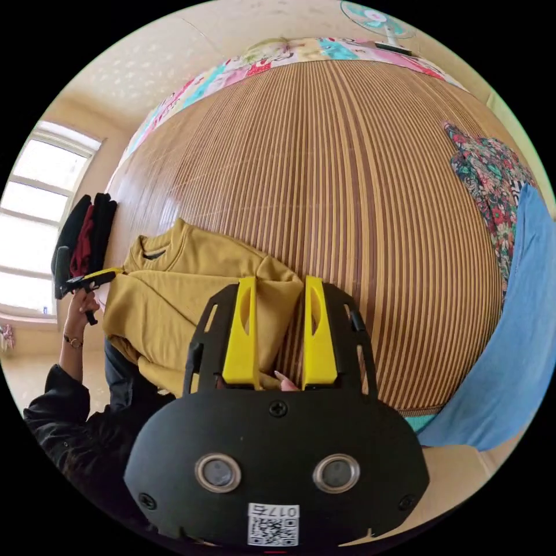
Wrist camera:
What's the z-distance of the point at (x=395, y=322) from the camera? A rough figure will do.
Roughly 12cm from the viewpoint.
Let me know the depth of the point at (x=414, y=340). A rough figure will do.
The camera is 12cm from the point at (x=414, y=340).
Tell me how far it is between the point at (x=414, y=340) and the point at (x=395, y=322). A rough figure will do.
~3cm
